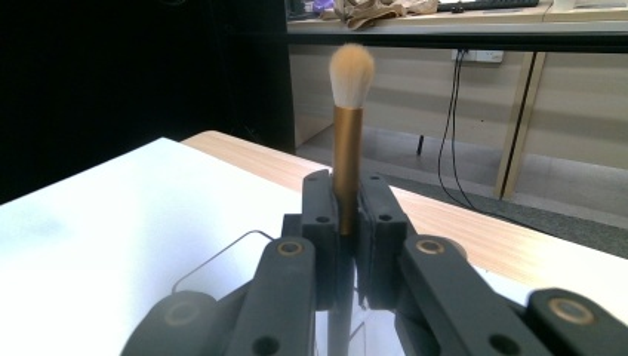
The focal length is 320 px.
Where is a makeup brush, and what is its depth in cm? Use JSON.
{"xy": [351, 66], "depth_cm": 8.0}
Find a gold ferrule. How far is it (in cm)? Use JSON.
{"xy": [347, 116], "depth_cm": 8.4}
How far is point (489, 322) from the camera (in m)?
0.048
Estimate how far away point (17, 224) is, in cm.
42.3
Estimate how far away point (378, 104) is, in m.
1.535
